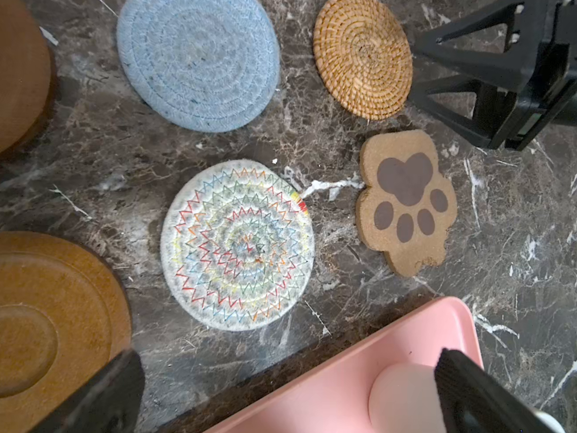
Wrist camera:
If this photo were mirrored left to right, would the blue-grey crochet coaster at (198, 48) end up on the left half?
A: yes B: no
B
If you stood where the camera is, facing the same way, which way, left or right, would you turn your head to look straight at the blue-grey crochet coaster at (198, 48)?
A: left B: right
A
